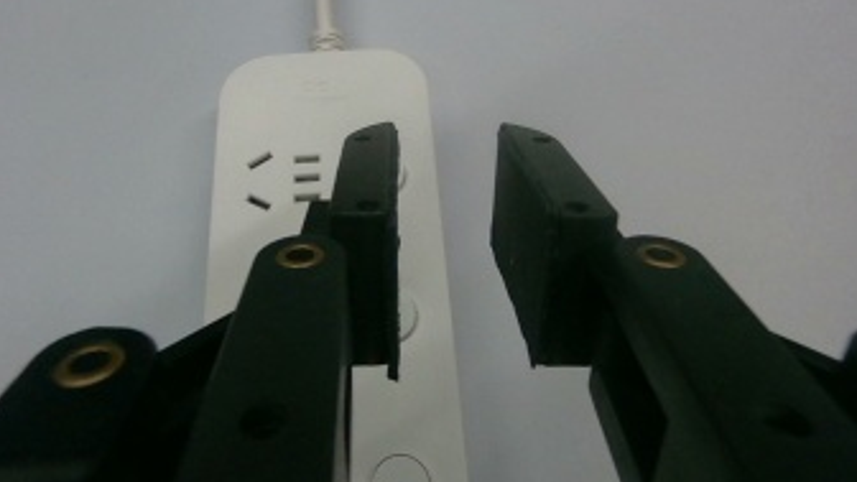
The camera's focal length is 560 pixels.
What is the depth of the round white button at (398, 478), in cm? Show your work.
Real size ≈ 1.3 cm
Edges: (373, 478), (427, 478)
Apparent size = 427 − 373 = 54 px
Depth = focal length × real size / apparent size = 560 × 1.3 / 54 = 13.5 cm
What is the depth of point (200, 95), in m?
0.215
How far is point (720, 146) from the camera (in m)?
0.209
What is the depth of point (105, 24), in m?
0.229
